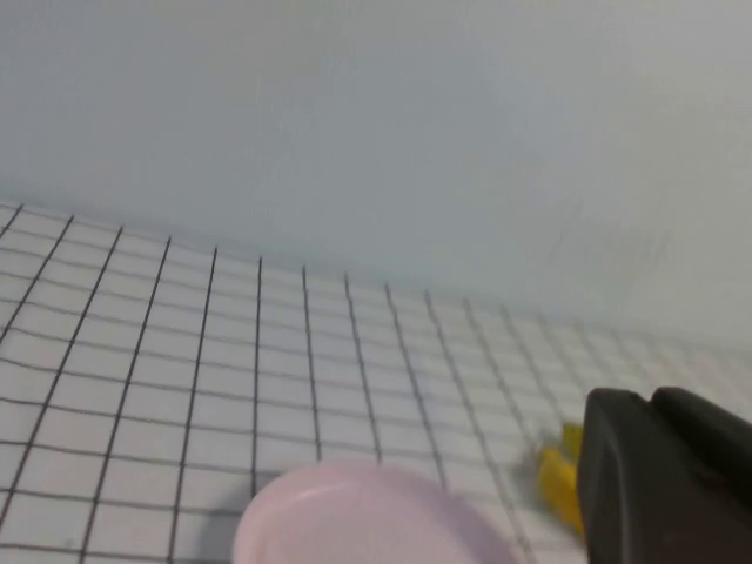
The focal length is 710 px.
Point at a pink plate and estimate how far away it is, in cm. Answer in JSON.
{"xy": [353, 516], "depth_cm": 47.1}
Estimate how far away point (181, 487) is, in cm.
45.8
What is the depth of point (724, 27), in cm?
66.5
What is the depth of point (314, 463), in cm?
50.7
